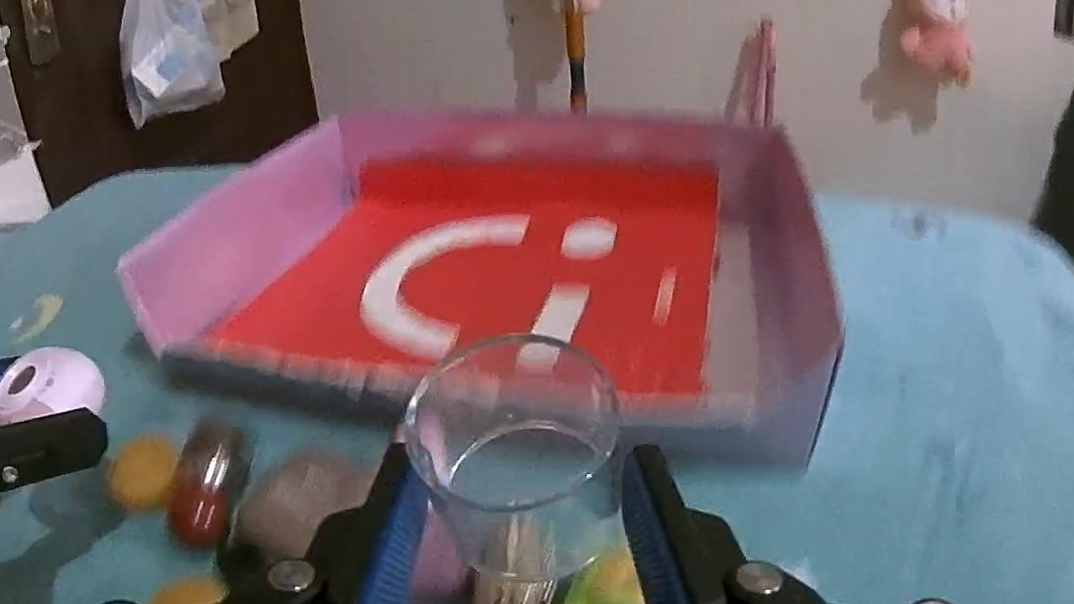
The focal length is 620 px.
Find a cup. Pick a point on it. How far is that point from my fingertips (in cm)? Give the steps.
Where the fingertips would meet: pixel (526, 475), depth: about 12.9 cm
Cup: pixel (511, 431), depth: about 14.0 cm
Ahead = object depth - fingertip depth = 14.0 - 12.9 = 1.1 cm
Right of the fingertips: about -0.3 cm
Down from the fingertips: about -0.7 cm
Straight-line distance = sqrt(ahead^2 + right^2 + down^2) = sqrt(1.1^2 + (-0.3)^2 + (-0.7)^2) = 1.3 cm
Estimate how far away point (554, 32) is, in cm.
122.1
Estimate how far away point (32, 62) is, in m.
0.66
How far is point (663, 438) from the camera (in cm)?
21.2
